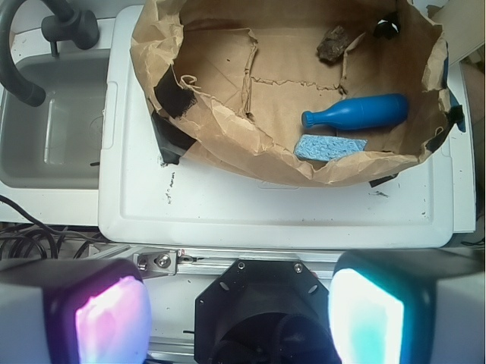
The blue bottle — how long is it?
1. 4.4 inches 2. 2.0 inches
1
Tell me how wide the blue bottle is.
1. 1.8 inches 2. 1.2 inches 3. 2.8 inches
2
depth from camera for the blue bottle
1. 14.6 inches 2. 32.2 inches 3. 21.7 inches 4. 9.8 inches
4
